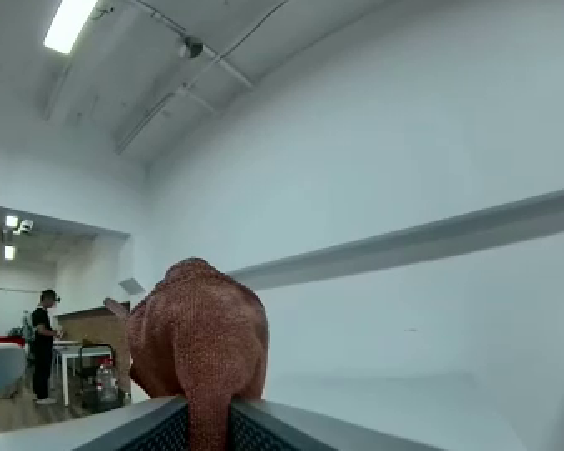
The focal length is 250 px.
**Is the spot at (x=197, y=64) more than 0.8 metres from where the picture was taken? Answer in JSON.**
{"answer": true}

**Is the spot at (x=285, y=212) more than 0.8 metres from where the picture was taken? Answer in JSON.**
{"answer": true}

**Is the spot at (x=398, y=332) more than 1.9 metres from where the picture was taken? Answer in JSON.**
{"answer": false}

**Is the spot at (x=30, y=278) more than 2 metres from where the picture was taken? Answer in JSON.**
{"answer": true}

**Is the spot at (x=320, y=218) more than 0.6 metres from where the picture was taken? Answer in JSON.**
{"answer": true}

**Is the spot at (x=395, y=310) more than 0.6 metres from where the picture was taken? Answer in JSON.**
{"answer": true}

